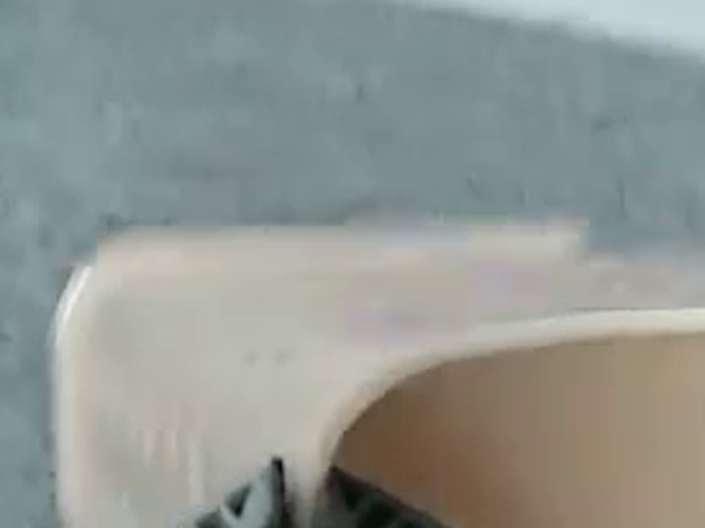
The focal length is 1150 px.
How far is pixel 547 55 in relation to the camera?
390mm

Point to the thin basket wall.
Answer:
(452, 375)

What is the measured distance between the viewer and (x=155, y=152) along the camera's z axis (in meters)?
0.331

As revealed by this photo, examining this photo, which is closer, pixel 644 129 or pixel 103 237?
pixel 103 237

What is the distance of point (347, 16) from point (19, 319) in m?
0.146

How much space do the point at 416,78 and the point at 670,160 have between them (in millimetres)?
89

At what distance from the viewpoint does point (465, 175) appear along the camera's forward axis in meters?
0.354

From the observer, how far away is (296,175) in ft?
1.112

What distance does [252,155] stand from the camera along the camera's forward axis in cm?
33.8

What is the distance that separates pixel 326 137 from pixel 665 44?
13.7cm

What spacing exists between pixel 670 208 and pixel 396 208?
0.307 feet

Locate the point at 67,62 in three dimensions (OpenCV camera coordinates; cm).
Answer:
(-8.0, -5.6, 33.8)

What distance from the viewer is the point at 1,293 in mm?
299

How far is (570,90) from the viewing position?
384 millimetres

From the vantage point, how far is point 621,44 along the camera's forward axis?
40.3cm

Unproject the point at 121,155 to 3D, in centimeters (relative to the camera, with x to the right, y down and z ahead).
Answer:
(-6.3, -3.0, 32.8)
